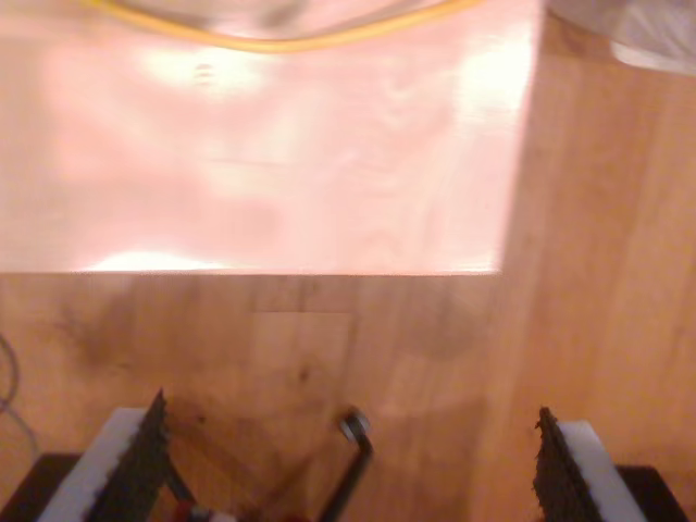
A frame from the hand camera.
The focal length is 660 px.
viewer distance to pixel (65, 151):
29.0 cm
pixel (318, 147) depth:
30.8 cm
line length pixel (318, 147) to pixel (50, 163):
11.7 cm
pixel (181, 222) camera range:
31.6 cm
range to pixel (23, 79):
27.6 cm
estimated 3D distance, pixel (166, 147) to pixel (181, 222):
3.6 cm
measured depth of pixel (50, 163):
29.0 cm
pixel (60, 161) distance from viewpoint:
29.1 cm
